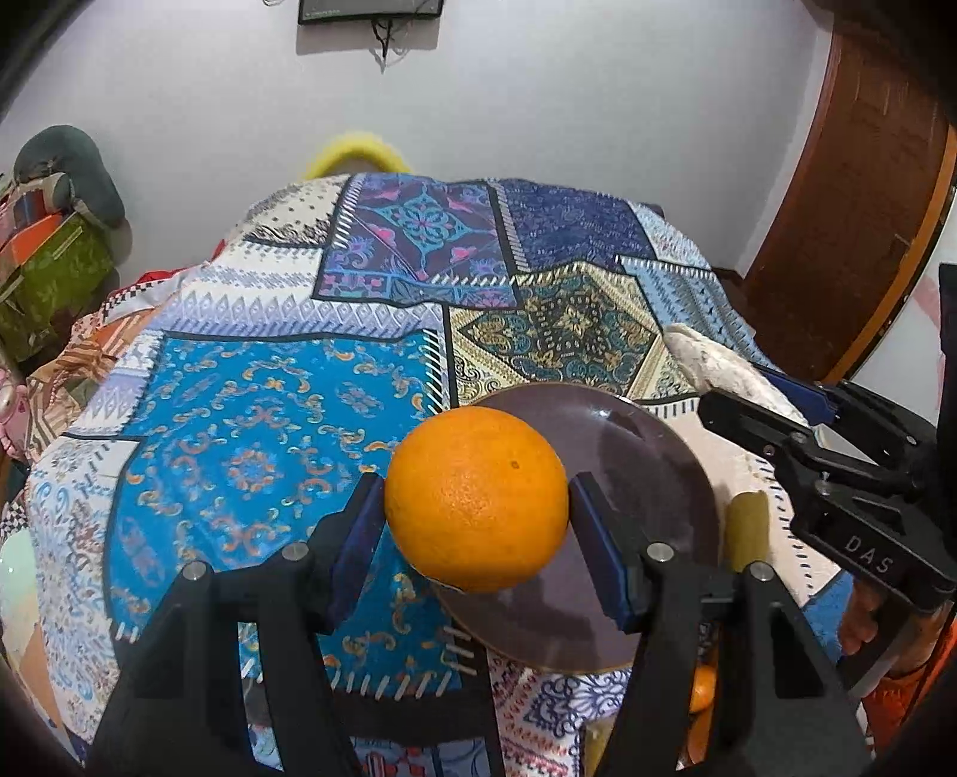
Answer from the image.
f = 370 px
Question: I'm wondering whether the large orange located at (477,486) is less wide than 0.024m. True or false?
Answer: false

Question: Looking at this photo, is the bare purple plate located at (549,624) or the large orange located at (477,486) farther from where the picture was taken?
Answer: the bare purple plate

